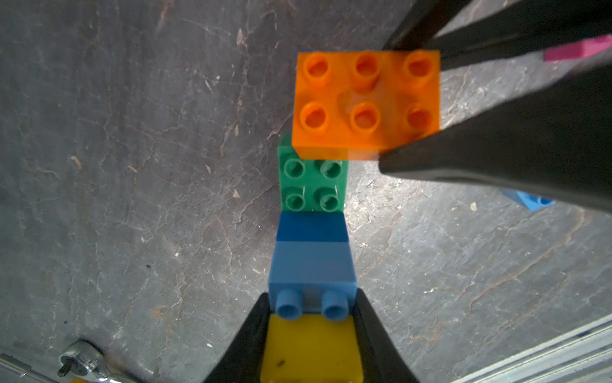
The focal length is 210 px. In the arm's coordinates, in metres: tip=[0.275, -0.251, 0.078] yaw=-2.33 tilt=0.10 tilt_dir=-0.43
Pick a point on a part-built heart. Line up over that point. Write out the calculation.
Part-built heart: at (310, 262)
Where the gripper would land: (311, 224)
Offset right in the image ≈ 0.001 m
Offset up in the image ≈ 0.026 m (measured parallel to the ground, though from here the point appears below the landing spot)
Image right, in the arm's axes = (cos(yaw), sin(yaw)) = (cos(-2.33), sin(-2.33)) = (-0.688, -0.725)
Image up, in the arm's axes = (-sin(yaw), cos(yaw)) = (0.725, -0.688)
Move = offset right × image right + offset up × image up = 0.001 × (-0.688, -0.725) + 0.026 × (0.725, -0.688) = (0.018, -0.019) m
New position = tip + move = (0.275, -0.251) + (0.018, -0.019) = (0.293, -0.270) m
Length of the move = √(0.018² + (-0.019)²) = 0.026 m
Already lined up (within 0.02 m)? 0.026 ≥ 0.02, so no
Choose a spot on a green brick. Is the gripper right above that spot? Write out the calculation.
Green brick: at (313, 185)
Where the gripper would land: (311, 224)
Offset right in the image ≈ 0.003 m
Offset up in the image ≈ 0.045 m
Image right, in the arm's axes = (cos(yaw), sin(yaw)) = (cos(-2.33), sin(-2.33)) = (-0.688, -0.725)
Image up, in the arm's axes = (-sin(yaw), cos(yaw)) = (0.725, -0.688)
Move = offset right × image right + offset up × image up = 0.003 × (-0.688, -0.725) + 0.045 × (0.725, -0.688) = (0.031, -0.033) m
New position = tip + move = (0.275, -0.251) + (0.031, -0.033) = (0.306, -0.284) m
Length of the move = √(0.031² + (-0.033)²) = 0.045 m
Lined up (within 0.02 m)? 0.045 ≥ 0.02, so no
